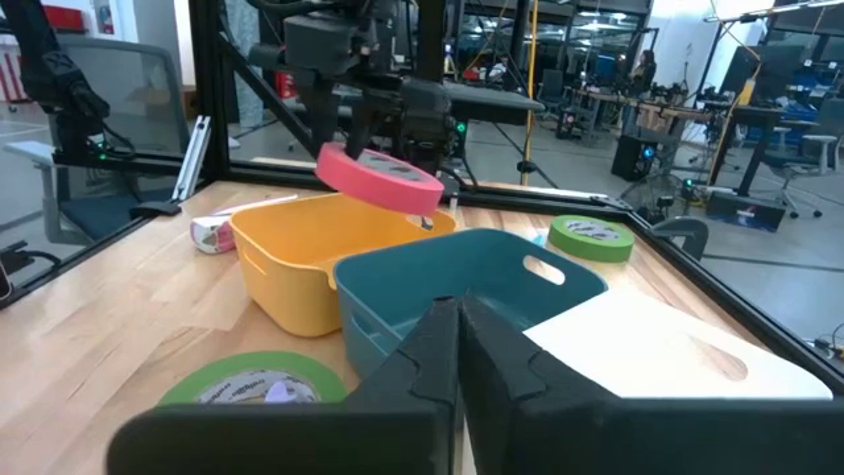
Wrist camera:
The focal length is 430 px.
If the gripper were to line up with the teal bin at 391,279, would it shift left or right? Left.
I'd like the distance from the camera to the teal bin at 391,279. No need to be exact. 377mm.
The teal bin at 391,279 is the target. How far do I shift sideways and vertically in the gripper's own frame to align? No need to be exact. Left: 35mm, then down: 110mm.
